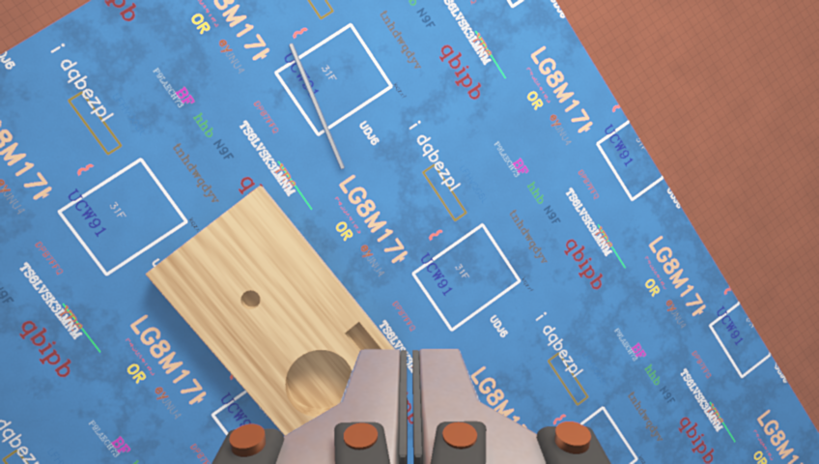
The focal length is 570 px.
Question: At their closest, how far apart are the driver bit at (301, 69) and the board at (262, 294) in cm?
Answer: 4.4 cm

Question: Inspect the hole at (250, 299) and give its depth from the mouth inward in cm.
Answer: 0.8 cm

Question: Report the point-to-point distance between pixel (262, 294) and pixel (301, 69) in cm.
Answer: 13.8 cm

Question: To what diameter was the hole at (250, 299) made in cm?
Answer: 1.1 cm

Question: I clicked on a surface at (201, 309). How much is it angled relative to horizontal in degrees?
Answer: 0 degrees

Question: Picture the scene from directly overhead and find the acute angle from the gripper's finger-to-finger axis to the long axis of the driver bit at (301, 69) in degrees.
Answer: 68 degrees

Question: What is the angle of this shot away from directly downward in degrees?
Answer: 9 degrees

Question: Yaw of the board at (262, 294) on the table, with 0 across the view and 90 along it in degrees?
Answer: 52 degrees

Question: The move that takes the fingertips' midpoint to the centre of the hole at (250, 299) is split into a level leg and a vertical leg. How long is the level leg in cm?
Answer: 6.2 cm

